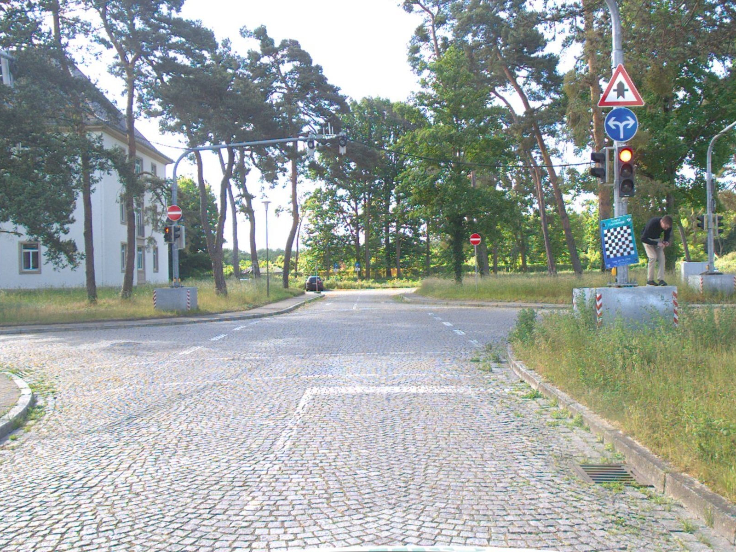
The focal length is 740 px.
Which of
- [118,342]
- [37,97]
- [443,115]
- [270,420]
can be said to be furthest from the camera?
[443,115]

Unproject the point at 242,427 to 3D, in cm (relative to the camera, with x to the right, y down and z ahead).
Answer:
(-127, 145, 754)

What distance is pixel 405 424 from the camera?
7526mm

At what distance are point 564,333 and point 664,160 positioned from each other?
113 feet

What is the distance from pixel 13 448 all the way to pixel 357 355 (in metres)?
7.25

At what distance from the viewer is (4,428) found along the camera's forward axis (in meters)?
8.14

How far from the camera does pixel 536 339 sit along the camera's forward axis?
1182cm

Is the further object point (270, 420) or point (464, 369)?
point (464, 369)

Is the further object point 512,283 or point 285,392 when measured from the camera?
point 512,283

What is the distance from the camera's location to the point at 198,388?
35.0 ft

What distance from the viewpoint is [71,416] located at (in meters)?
9.16

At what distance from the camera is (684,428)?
6.21m

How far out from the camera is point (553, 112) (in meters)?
41.2

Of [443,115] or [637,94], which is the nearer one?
[637,94]

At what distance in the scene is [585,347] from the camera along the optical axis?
10040 millimetres

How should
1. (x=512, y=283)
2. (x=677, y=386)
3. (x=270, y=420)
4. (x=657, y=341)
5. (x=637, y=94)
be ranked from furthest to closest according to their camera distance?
(x=512, y=283) > (x=637, y=94) > (x=657, y=341) > (x=270, y=420) > (x=677, y=386)

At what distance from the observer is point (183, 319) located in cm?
2809

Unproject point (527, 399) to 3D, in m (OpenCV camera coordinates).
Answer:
(1.99, 1.47, 9.24)

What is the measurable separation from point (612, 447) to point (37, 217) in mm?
22675

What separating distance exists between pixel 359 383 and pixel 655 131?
33855 millimetres

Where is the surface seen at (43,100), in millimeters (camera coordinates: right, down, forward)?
(-11370, -5843, 26317)

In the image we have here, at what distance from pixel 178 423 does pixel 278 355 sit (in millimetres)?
6316

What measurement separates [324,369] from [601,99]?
22.1 ft
